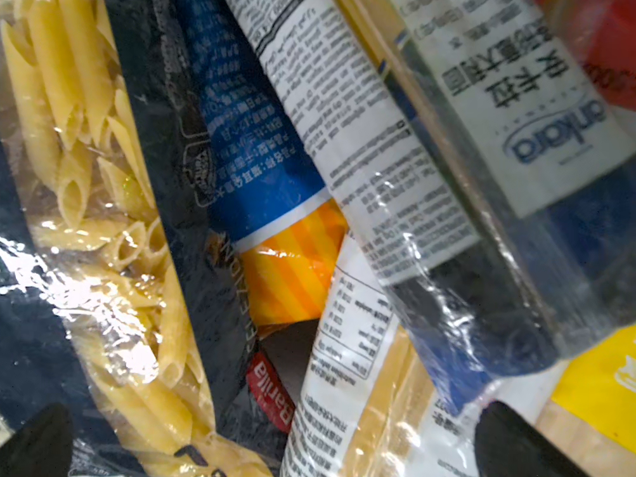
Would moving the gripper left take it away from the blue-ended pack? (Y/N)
Y
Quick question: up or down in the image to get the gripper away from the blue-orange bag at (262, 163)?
down
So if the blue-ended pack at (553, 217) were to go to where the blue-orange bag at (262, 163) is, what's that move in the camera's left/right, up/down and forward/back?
left by 3 inches, up by 1 inch and forward by 2 inches
